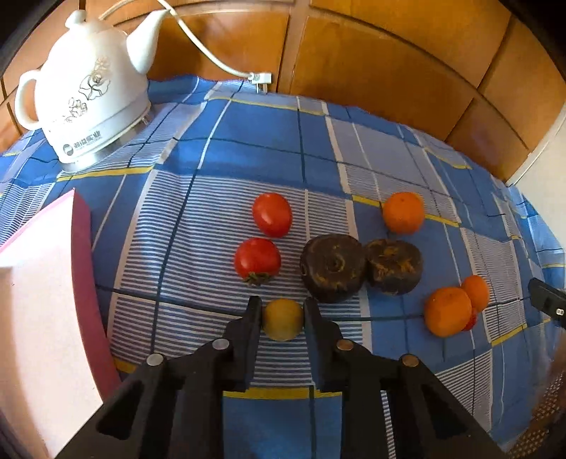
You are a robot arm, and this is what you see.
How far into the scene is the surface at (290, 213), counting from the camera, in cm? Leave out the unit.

14.3

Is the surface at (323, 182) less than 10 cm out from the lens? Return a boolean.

false

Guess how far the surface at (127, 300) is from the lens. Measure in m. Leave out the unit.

0.110

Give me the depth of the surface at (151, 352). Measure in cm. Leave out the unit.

9.9

